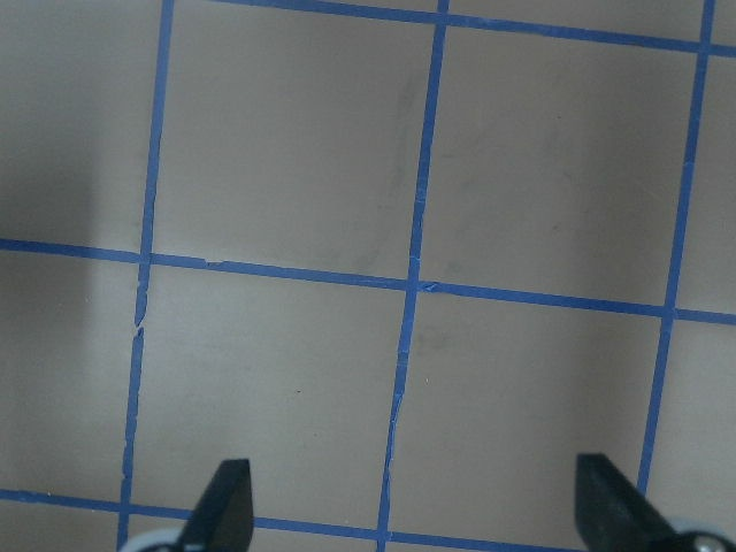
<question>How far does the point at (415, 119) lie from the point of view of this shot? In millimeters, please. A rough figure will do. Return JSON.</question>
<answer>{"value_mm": 473}</answer>
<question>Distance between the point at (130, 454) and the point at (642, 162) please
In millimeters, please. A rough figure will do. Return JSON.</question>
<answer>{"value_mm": 537}</answer>
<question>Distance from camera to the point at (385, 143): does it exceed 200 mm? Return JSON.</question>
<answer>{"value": true}</answer>
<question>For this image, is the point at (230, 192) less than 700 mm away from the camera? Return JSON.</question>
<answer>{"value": true}</answer>
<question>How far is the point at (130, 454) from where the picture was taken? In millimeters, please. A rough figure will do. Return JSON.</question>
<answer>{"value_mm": 495}</answer>
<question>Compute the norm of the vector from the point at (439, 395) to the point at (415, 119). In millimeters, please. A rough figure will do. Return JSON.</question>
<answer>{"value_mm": 250}</answer>
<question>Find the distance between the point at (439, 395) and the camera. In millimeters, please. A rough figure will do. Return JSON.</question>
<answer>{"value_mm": 491}</answer>
